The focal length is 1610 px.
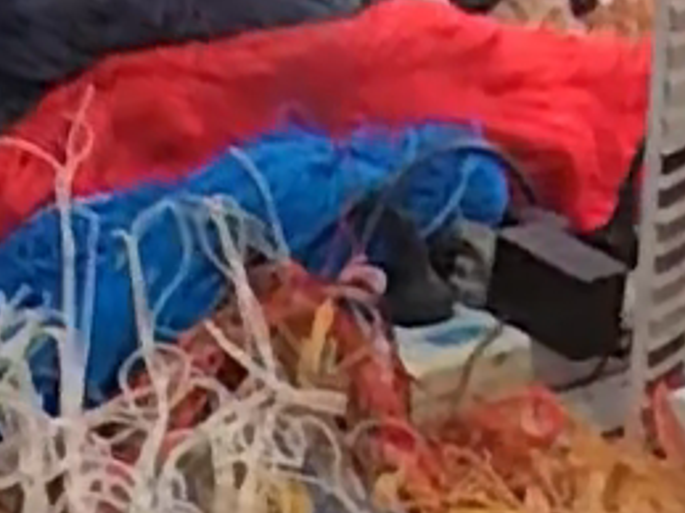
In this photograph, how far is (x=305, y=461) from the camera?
0.643 metres

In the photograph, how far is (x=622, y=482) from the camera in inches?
26.21

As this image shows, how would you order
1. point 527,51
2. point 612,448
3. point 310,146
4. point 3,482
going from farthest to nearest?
point 527,51, point 310,146, point 612,448, point 3,482

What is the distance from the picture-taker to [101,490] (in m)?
0.617

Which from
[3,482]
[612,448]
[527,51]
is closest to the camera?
[3,482]

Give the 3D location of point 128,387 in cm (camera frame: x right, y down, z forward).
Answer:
(-9.0, 5.5, 66.8)

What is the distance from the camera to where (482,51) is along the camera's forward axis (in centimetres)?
88.0

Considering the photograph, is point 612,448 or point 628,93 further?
point 628,93

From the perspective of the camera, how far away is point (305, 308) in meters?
0.703

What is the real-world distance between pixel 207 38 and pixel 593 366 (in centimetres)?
26.4

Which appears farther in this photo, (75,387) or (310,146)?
(310,146)

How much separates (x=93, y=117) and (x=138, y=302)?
6.64 inches

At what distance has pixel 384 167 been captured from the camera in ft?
2.530

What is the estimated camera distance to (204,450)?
2.071 ft

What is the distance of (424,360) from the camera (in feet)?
2.420

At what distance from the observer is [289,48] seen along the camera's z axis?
2.629 feet

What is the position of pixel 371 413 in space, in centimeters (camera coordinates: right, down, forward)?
(1.2, 6.8, 68.6)

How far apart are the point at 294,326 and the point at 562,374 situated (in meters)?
0.140

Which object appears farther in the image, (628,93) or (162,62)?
(628,93)

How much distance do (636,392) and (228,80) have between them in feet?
0.855

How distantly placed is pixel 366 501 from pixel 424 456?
0.041 m

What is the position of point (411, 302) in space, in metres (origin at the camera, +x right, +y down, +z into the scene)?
(0.033, 0.022, 0.770)

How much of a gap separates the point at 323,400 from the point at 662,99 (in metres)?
0.188
